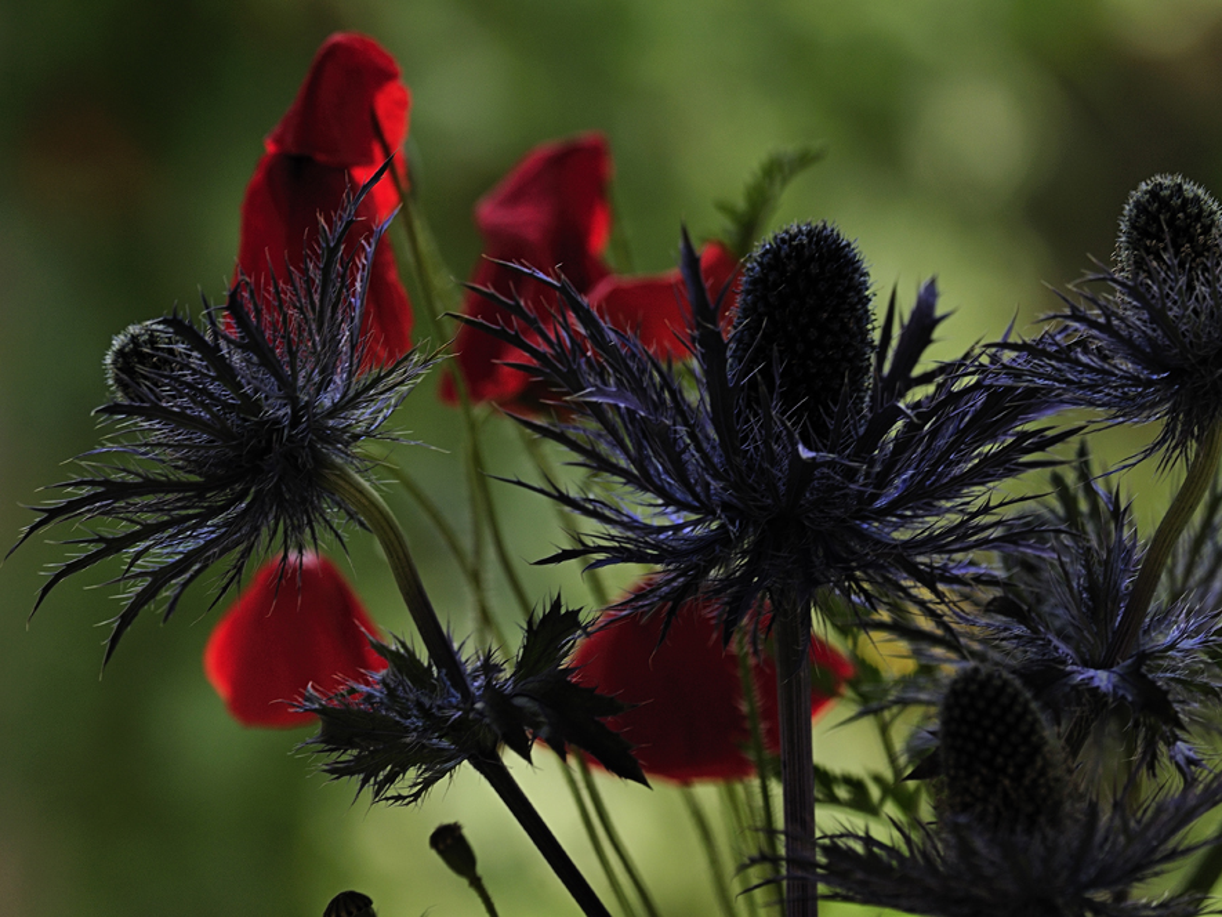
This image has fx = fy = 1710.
What depth does the camera see the red petal @ x=686, y=693 at, in metres? Round it. -> 0.32 m
Longest side of the dark thistle head @ x=234, y=427 — how long, in metres? Round it. -> 0.08 m
